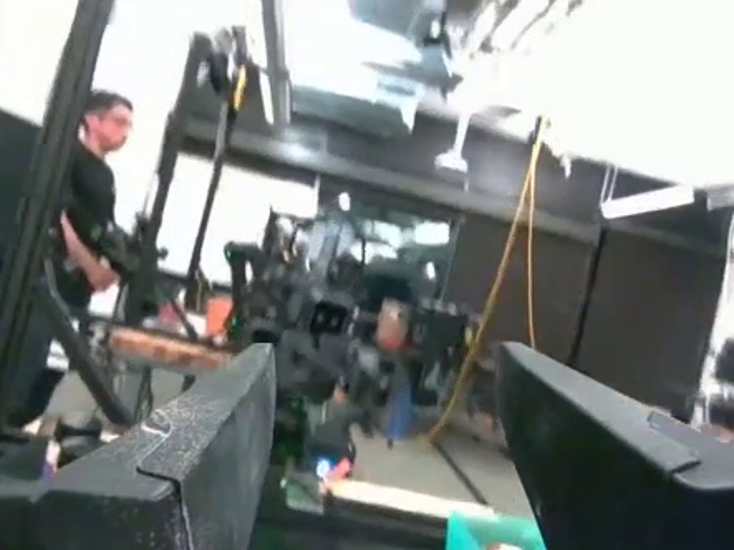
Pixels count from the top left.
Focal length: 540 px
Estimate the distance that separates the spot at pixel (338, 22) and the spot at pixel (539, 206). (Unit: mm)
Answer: 2428 mm.
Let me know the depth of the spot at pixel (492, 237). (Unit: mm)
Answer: 4677 mm.
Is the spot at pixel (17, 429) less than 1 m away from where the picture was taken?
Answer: Yep.
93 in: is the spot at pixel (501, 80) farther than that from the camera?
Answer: Yep.
